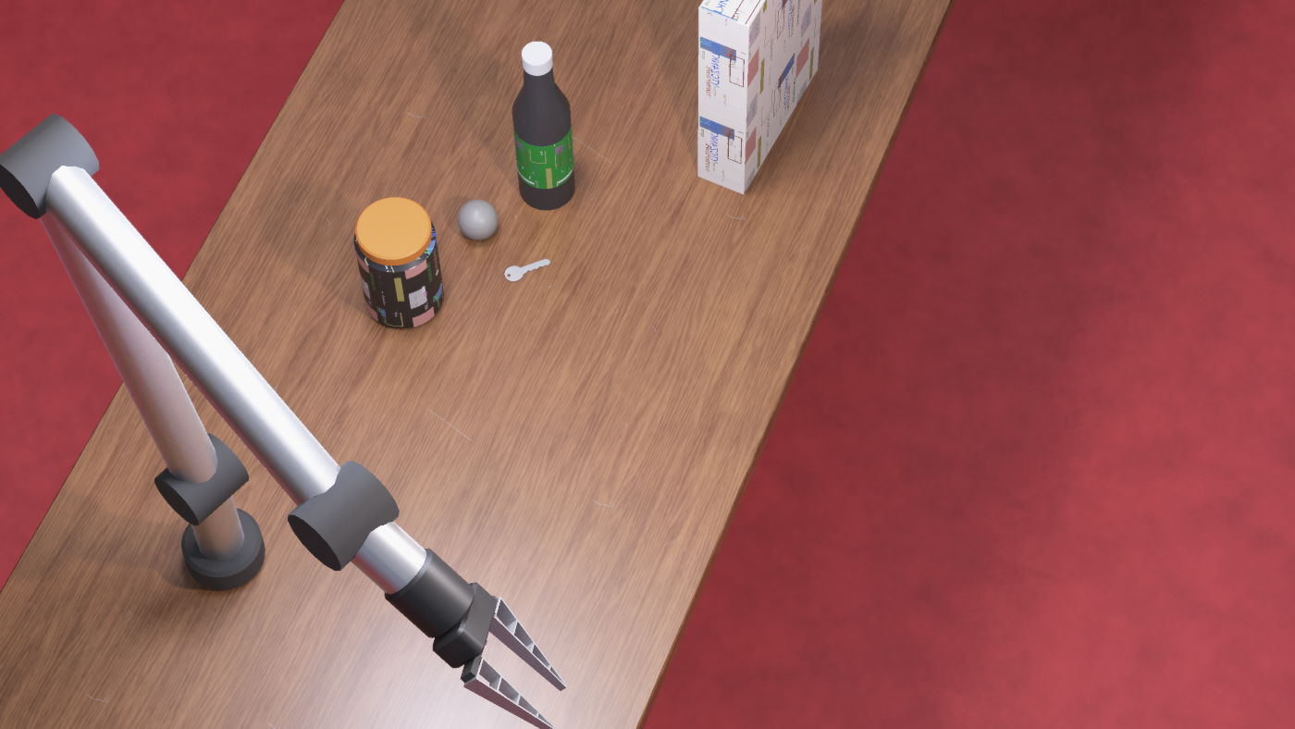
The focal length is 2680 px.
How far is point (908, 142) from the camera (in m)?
3.888
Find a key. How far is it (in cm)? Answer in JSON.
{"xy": [521, 271], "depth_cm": 281.0}
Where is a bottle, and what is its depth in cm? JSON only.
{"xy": [543, 133], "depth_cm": 273.7}
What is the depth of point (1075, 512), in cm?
356.6
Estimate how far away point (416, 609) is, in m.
2.119
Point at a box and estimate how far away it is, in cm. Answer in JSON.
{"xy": [750, 80], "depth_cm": 270.3}
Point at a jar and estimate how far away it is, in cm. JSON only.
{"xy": [399, 263], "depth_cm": 267.4}
